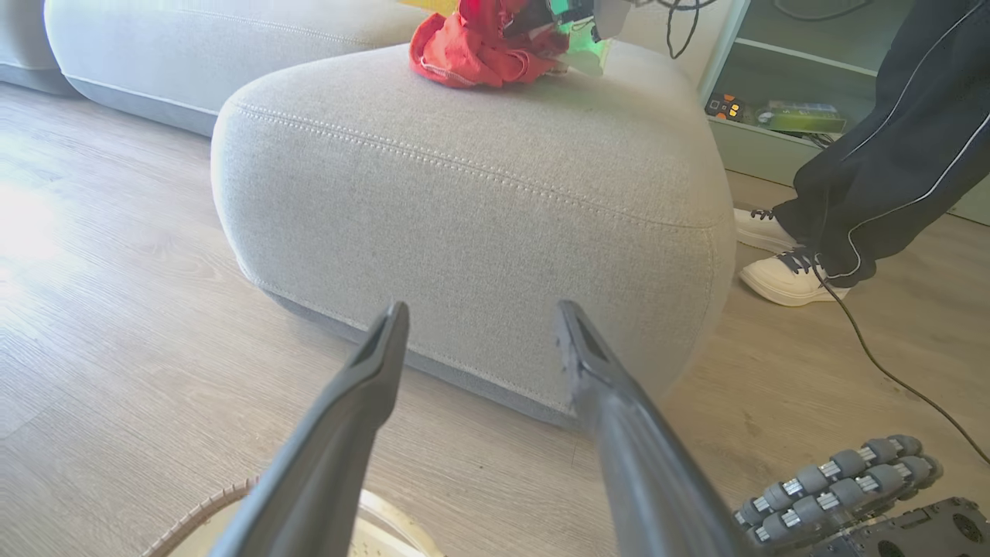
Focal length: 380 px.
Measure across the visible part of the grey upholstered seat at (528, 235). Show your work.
Real size ≈ 55.4 cm
Endpoints: (226, 235), (735, 235)
Size in the image = 735 - 226 = 509 px
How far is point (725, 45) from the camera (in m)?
1.292
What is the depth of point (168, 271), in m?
0.638
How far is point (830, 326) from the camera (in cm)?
77.4
